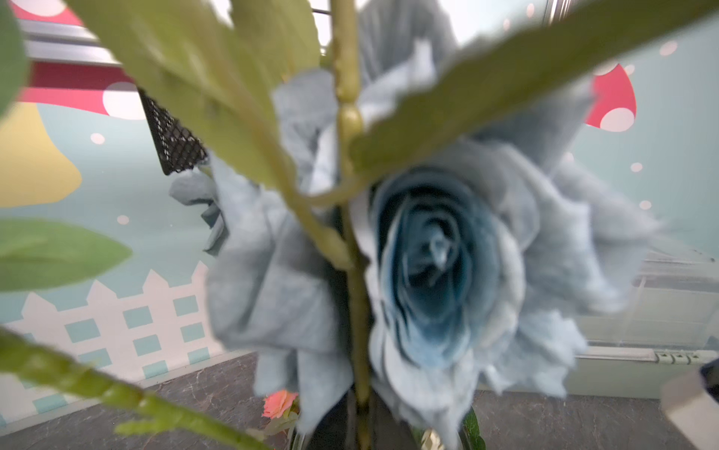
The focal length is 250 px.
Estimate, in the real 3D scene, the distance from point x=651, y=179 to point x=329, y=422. approx. 65.0 cm
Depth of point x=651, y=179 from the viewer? approx. 44.1 cm
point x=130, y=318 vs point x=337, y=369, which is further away point x=130, y=318
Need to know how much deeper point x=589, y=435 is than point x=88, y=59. approx. 9.2 cm
